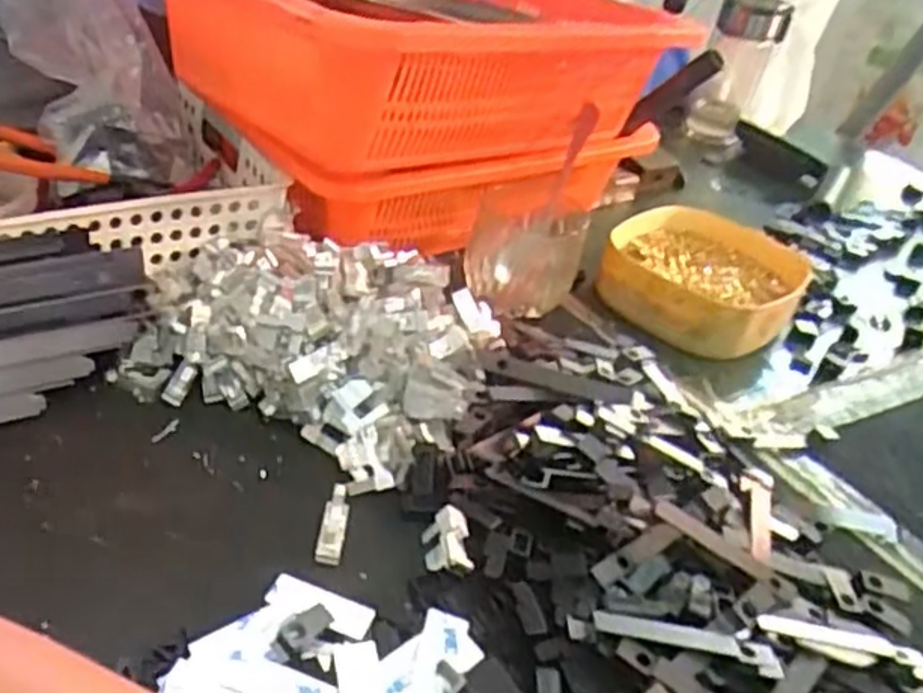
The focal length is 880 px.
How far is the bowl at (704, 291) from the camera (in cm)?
72.3
